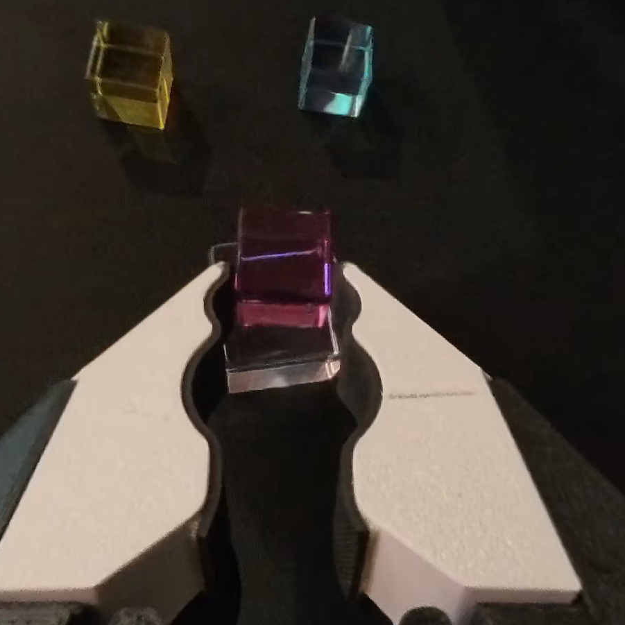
Prompt: Range to the surface at (591, 440) (mm)? Answer in a sentence.
Response: The camera depth at the surface at (591, 440) is 200 millimeters.

Prompt: The surface at (238, 77) closer than 100 millimeters to the lens? (Y/N)
Response: N

Prompt: Who's closer to the camera, the surface at (506, 120) or the surface at (555, 524)? Answer in a sentence.
Response: Between the surface at (555, 524) and the surface at (506, 120), the nearer to the camera turns out to be the surface at (555, 524).

Prompt: Please report the distance between the lens and the surface at (356, 65). Give it in mm. Answer in a sentence.
Response: The surface at (356, 65) is at a depth of 213 millimeters.

Prompt: Give an estimate of the distance between the surface at (506, 120) and the surface at (555, 524). Give it in mm. Answer in a sentence.
Response: The 3D distance between the surface at (506, 120) and the surface at (555, 524) comes to 208 millimeters.

Prompt: distance from camera to the surface at (597, 88) (mm)? Answer in a sentence.
Response: The surface at (597, 88) appears at a camera distance of 258 millimeters.

Prompt: How far is the surface at (597, 88) to the surface at (591, 440) (mm)? Answer in a sentence.
Response: Taking depth into account, the surface at (597, 88) and the surface at (591, 440) are 158 millimeters apart.

